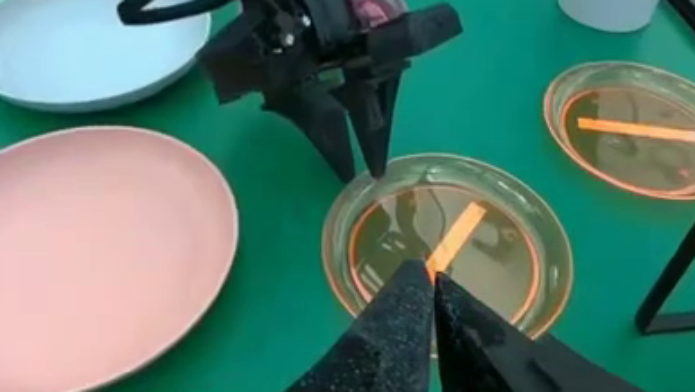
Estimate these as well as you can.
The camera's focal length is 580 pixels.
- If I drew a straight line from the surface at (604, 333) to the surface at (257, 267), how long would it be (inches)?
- approximately 8.2 inches
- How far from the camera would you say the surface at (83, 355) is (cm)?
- approximately 31.3 centimeters
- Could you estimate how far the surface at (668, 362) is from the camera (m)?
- approximately 0.324 meters
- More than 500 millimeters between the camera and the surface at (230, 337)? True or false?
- false
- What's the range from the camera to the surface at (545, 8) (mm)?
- approximately 554 millimeters
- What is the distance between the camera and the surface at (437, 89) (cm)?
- approximately 47.0 centimeters
